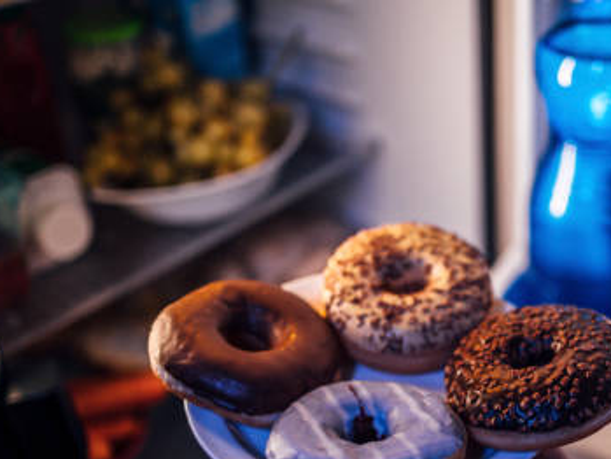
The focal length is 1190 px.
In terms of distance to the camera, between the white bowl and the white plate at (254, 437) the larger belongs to the white bowl.
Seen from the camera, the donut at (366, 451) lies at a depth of 645 mm.
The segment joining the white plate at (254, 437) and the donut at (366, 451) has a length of 84 mm.
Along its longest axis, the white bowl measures 170 mm.
